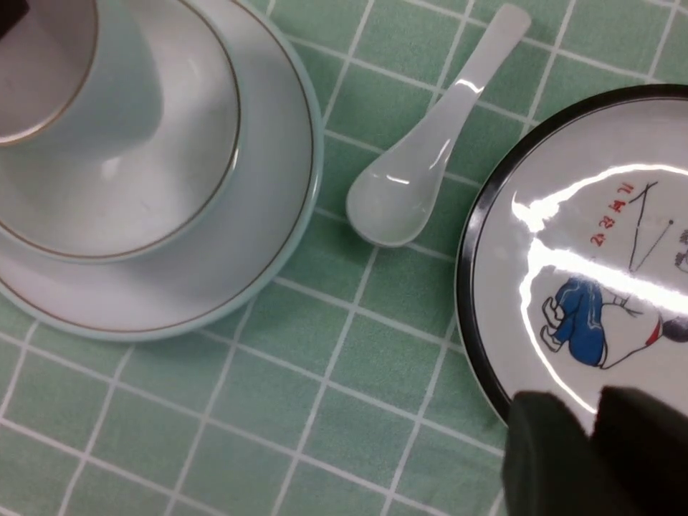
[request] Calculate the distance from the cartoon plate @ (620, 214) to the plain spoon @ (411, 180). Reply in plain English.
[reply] 10.2 cm
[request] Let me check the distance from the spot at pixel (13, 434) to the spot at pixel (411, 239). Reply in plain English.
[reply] Somewhere around 21.5 cm.
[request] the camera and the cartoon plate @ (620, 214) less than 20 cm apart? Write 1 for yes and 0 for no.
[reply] 0
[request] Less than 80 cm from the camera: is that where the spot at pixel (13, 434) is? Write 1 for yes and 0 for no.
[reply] 1
